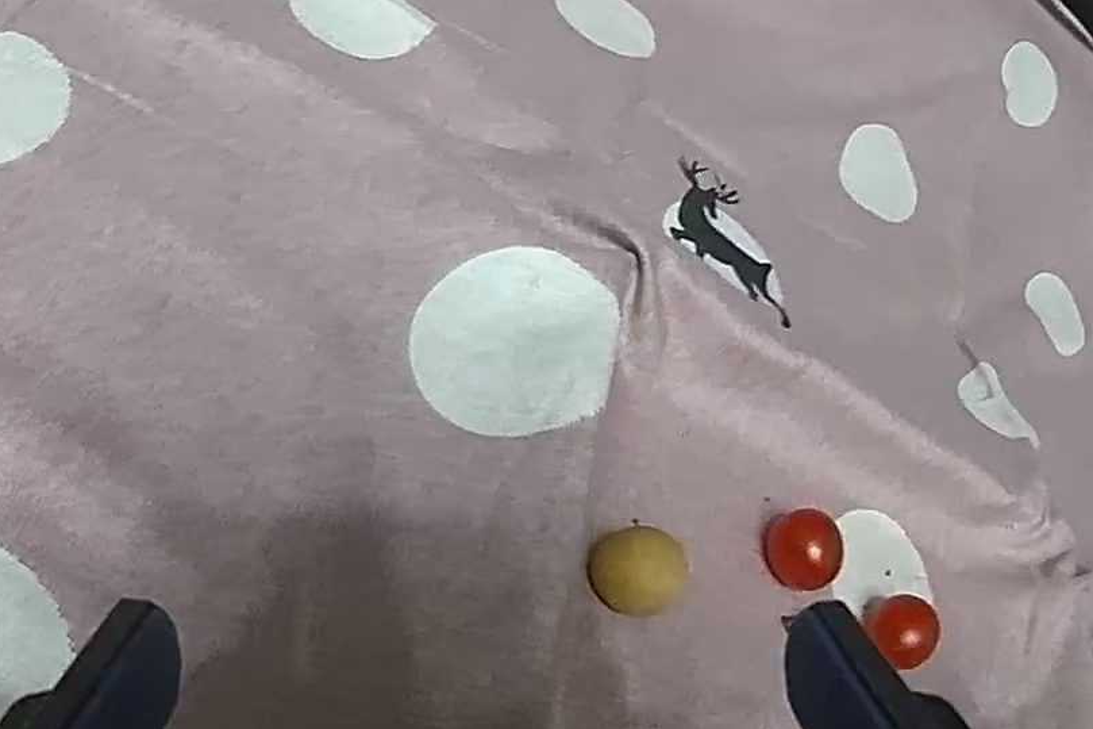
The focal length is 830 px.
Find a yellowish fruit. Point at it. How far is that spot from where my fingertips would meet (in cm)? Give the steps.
Where the fingertips would meet: pixel (490, 604), depth ~ 13.1 cm
Yellowish fruit: pixel (635, 566), depth ~ 22.3 cm
Ahead = object depth - fingertip depth = 22.3 - 13.1 = 9.2 cm
Right of the fingertips ~ 4.0 cm
Down from the fingertips ~ 1.4 cm
Total distance = sqrt(ahead**2 + right**2 + down**2) = sqrt(9.2**2 + 4.0**2 + 1.4**2) = 10.1 cm
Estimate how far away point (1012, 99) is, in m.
0.507
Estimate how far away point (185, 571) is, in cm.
18.0
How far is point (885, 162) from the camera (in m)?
0.476
